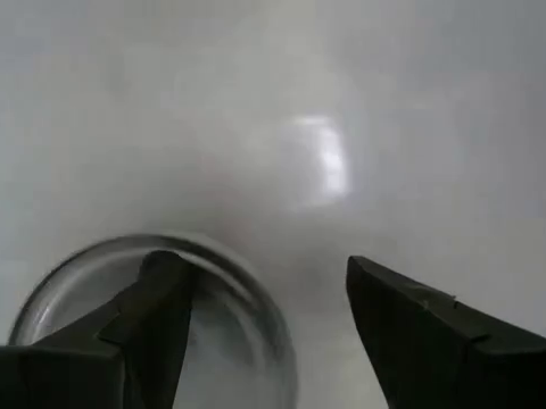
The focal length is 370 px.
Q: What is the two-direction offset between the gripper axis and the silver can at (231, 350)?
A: Left: 1.3 centimetres and down: 4.4 centimetres
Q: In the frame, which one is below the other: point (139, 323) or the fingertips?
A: Point (139, 323)
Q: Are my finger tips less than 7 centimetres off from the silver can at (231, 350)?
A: Yes
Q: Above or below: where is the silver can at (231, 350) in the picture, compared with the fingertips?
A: Below
